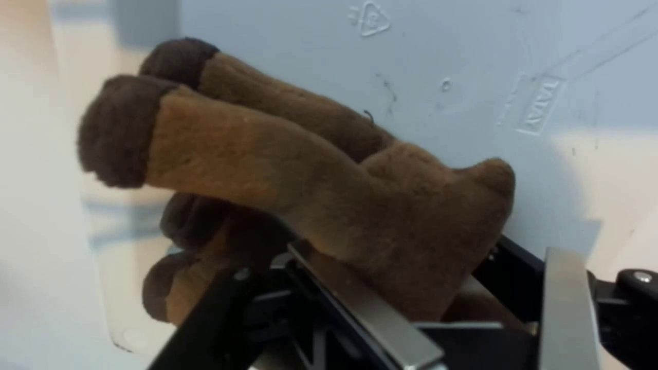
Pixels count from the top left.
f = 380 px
Operator: what is distance of pixel (x=76, y=198) to the camera
Reply in plain English.
Robot: Depth: 346 mm.
Operator: What's the length of the vector from pixel (x=373, y=78) to pixel (x=76, y=198)? Reply in plain English.
Robot: Just about 323 mm.
Operator: What is the depth value of pixel (x=373, y=78)? Reply in plain English.
Robot: About 147 mm.
Operator: what's the gap in depth from pixel (x=37, y=100) to pixel (x=19, y=244)
Reply in plain English.
Robot: It's 90 mm deeper.
Operator: Is it pixel (x=54, y=339) or pixel (x=585, y=102) that's closer to the camera? Reply in plain English.
Robot: That would be pixel (x=585, y=102).
Operator: Q: distance between pixel (x=585, y=102) and pixel (x=19, y=244)? Reply in plain English.
Robot: 493 mm
